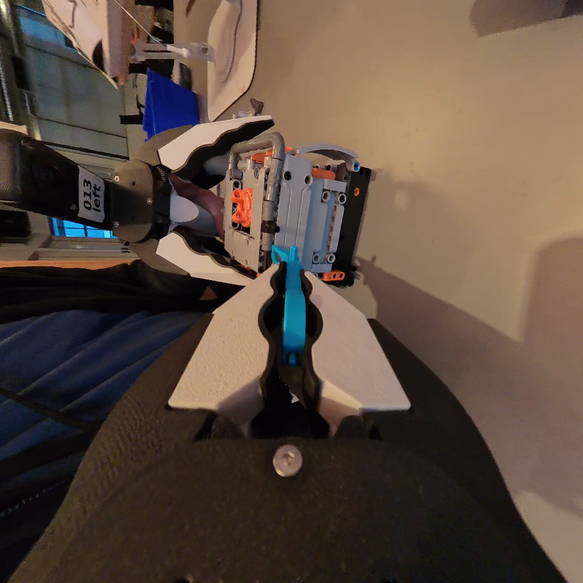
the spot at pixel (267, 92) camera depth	33.5 centimeters
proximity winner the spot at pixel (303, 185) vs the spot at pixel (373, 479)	the spot at pixel (373, 479)
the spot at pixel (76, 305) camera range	31.0 centimeters
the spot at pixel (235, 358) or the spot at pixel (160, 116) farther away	the spot at pixel (160, 116)
